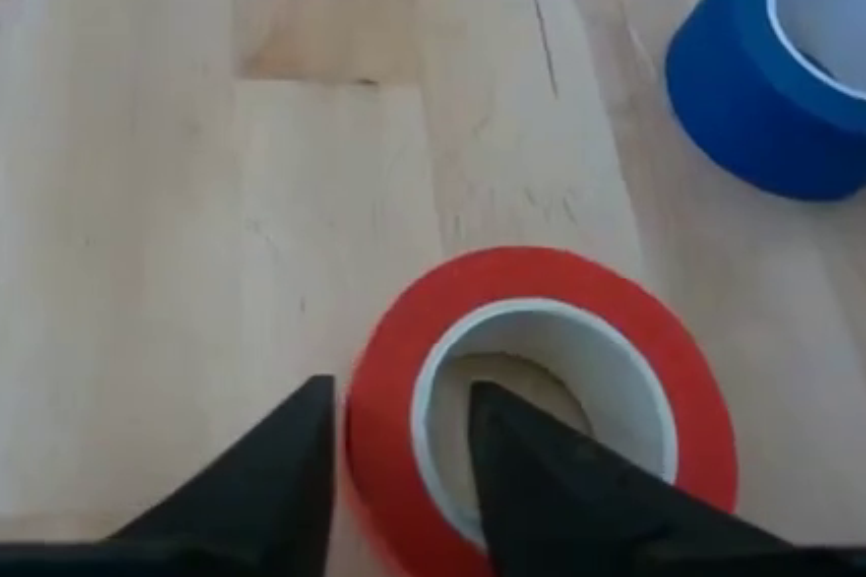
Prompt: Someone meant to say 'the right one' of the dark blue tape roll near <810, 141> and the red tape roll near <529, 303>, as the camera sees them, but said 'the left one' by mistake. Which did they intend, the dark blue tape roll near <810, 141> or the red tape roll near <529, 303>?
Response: The dark blue tape roll

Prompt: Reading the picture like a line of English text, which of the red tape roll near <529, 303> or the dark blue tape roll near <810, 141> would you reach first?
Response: The red tape roll

